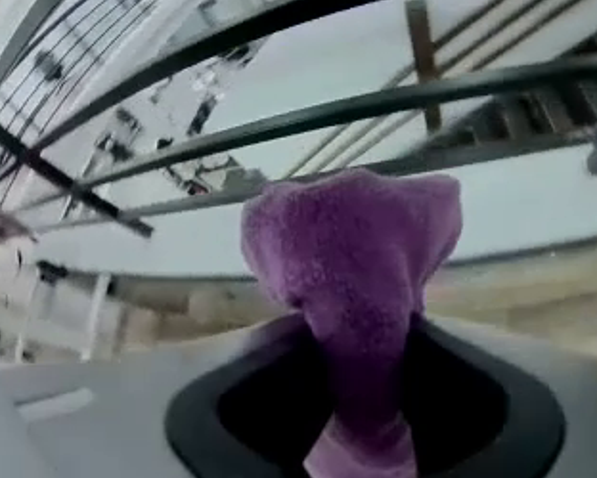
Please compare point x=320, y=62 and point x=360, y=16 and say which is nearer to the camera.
Point x=360, y=16
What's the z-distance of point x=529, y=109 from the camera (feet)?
Around 4.9 feet
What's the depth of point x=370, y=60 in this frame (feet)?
Around 5.7 feet
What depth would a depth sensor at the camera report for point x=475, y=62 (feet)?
Around 4.8 feet
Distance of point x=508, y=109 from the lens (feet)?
Around 5.2 feet
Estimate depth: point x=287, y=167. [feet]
Around 10.5 feet
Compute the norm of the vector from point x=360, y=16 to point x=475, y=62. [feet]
Around 2.9 feet
